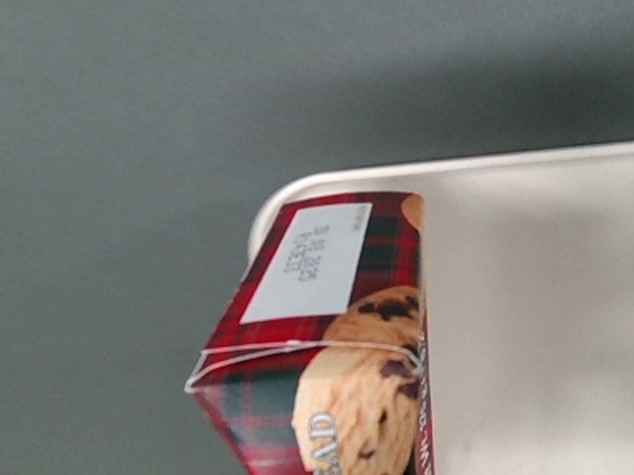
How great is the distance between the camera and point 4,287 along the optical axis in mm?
309

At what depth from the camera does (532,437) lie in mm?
260

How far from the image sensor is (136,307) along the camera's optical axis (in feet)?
0.960

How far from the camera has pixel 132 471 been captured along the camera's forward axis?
0.336 meters

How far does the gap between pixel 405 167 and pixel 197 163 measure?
8.4cm

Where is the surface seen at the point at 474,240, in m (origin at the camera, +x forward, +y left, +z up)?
(0.234, -0.061, -0.001)

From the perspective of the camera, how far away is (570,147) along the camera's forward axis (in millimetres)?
212

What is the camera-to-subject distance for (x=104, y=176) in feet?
0.885

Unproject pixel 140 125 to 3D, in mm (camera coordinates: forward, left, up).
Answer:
(256, 69, 44)

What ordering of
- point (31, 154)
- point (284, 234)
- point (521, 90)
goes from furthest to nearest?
point (31, 154)
point (521, 90)
point (284, 234)

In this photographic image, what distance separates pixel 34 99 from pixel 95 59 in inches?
1.36

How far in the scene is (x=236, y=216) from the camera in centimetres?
26.0

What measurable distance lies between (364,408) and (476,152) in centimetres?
14.5

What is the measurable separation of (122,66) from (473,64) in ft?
0.436

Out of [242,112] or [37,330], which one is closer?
[242,112]

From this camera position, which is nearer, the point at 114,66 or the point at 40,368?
the point at 114,66

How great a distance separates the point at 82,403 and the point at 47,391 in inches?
0.76

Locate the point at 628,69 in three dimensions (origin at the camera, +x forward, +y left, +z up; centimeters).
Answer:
(19.6, -10.4, 5.6)

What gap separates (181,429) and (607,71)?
0.825ft

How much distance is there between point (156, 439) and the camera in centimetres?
32.3

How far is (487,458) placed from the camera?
0.885 feet

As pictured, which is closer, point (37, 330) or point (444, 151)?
point (444, 151)

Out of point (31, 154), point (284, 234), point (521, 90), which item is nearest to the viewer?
point (284, 234)
